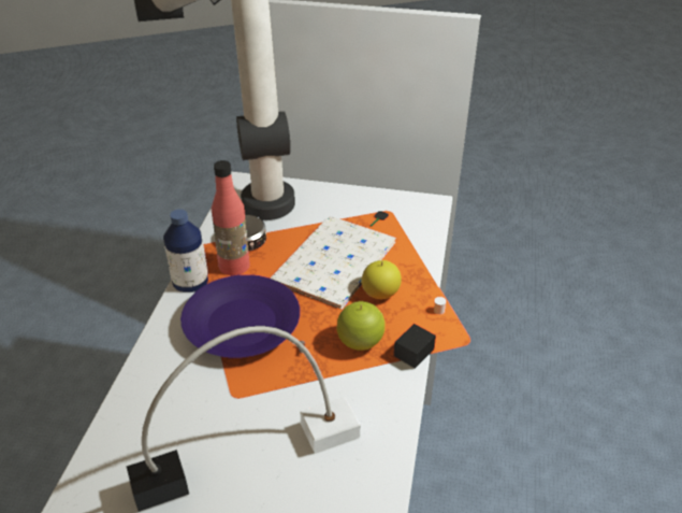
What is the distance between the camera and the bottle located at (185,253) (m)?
Looking through the camera, the bottle located at (185,253) is about 1.33 m away.
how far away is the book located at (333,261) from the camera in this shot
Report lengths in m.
The estimated depth of the book located at (333,261) from the camera is 1.44 m.
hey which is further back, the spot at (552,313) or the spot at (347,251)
Out of the spot at (552,313) and the spot at (347,251), the one further from the camera is the spot at (552,313).
